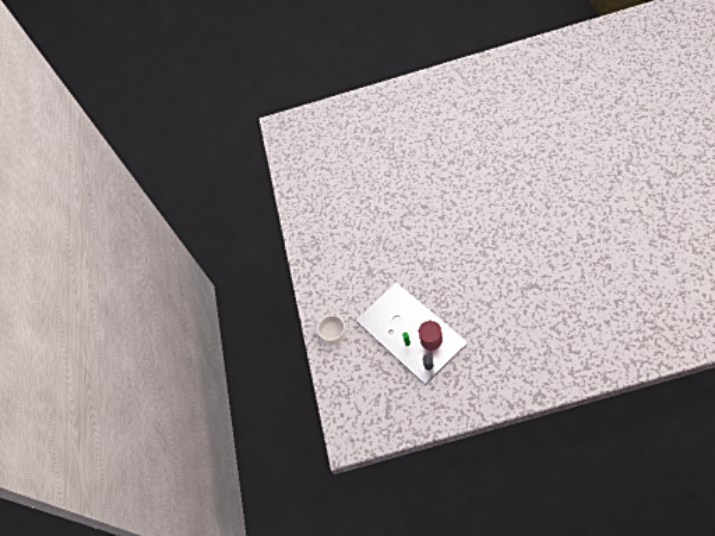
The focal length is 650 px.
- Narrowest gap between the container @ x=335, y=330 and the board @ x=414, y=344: 0.8 inches
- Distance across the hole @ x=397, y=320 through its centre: 0.8 inches
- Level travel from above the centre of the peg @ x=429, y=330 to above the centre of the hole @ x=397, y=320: 2.7 inches
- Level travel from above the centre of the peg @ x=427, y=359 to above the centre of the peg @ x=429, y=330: 1.9 inches
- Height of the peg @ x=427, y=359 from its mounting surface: 1.1 inches
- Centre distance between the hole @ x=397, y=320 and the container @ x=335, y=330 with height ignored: 4.5 inches
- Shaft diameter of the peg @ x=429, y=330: 1.6 inches
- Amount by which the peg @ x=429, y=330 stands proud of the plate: 1.3 inches
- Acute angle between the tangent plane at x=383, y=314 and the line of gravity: 90°
